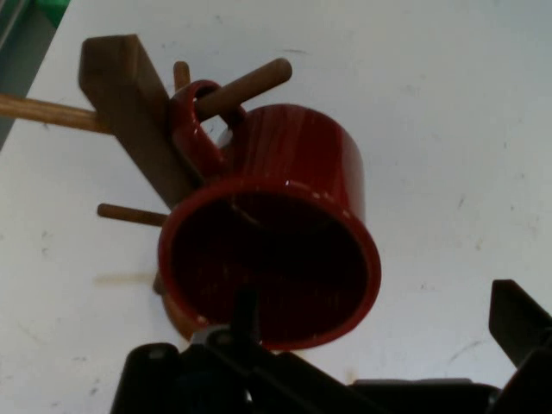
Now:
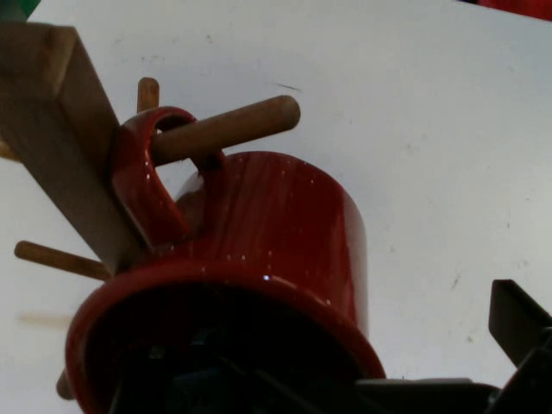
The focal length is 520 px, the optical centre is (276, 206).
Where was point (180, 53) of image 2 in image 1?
[195, 36]
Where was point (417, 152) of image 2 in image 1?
[416, 93]
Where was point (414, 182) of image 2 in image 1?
[416, 120]
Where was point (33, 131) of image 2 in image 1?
[119, 108]
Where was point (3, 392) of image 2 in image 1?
[94, 338]
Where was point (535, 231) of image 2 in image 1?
[529, 148]
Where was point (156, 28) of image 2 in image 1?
[170, 16]
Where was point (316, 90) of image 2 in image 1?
[320, 51]
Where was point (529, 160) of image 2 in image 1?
[519, 86]
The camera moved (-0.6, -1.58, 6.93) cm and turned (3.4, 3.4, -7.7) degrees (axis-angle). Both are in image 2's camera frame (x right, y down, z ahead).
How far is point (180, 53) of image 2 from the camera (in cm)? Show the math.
Match in image 1: (195, 36)
Lens distortion: small
With the camera's turn undone = (195, 36) rotated by (-3.4, -3.4, 7.7) degrees = (186, 57)
Disparity in x = 186 - 180 = 6 px, too small to triangulate
Estimated depth ~ 54.5 cm
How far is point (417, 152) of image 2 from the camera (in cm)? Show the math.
Match in image 1: (416, 93)
Lens distortion: small
With the camera's turn undone = (416, 93) rotated by (-3.4, -3.4, 7.7) degrees = (394, 143)
Disparity in x = 394 - 417 = -23 px
Pixels from centre = 394 - 276 = 118 px
Depth = (focal length * move right - pixels from centre * move ahead) / disparity = (520 * (-0.6) - 118 * 6.93) / (-23) = (-312 - 817.74) / (-23) = -1129.74 / (-23) = 49.1 cm
